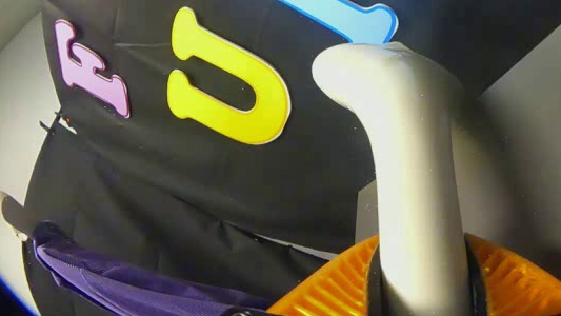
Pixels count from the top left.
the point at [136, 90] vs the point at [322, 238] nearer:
The point at [136, 90].
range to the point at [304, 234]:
1.00 metres.
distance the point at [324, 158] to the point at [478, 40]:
0.41 metres.
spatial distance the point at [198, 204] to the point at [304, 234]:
0.36 metres.
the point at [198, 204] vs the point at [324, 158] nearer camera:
The point at [324, 158].
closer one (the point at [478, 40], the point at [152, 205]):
The point at [478, 40].
